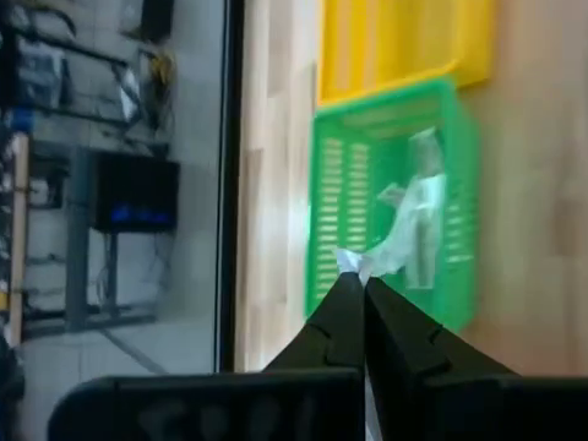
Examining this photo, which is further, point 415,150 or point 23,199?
point 23,199

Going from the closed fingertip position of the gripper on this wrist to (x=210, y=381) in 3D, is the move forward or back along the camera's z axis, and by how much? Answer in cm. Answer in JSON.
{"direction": "back", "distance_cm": 7.1}

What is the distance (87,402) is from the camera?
0.120 feet

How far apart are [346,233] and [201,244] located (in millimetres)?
2260

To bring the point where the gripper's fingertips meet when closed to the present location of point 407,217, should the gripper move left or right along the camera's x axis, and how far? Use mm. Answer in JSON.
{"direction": "right", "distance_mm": 54}

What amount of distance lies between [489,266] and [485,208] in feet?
0.12

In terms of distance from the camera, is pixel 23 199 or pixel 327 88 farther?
pixel 23 199

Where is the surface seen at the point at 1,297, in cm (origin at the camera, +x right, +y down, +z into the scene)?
(-171.9, 45.4, 248.9)

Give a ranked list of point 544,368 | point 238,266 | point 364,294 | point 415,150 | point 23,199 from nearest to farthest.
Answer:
1. point 364,294
2. point 544,368
3. point 415,150
4. point 238,266
5. point 23,199

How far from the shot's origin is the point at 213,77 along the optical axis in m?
2.45

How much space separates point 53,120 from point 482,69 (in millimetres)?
3726

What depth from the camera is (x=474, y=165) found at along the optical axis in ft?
0.78

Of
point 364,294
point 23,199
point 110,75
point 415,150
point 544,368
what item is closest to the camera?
point 364,294

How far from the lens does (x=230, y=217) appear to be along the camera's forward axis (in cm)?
47.2

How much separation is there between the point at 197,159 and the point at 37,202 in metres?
1.18

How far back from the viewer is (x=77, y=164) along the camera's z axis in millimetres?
2706

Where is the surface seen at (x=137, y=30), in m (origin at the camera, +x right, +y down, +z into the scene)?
(-1.090, -1.341, 2.894)

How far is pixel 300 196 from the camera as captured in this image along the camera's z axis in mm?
384

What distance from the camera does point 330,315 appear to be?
80mm

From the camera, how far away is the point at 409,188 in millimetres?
259

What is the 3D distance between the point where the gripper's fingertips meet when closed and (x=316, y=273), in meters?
0.18

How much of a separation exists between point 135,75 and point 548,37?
3.35 metres

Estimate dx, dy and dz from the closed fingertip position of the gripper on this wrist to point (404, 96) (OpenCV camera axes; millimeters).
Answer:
(44, -92, 117)

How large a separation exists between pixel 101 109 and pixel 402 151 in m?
3.69

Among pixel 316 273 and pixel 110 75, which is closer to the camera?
pixel 316 273

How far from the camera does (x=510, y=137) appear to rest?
22.8 cm

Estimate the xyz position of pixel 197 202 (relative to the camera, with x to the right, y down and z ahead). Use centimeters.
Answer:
(-59.3, -11.1, 254.4)
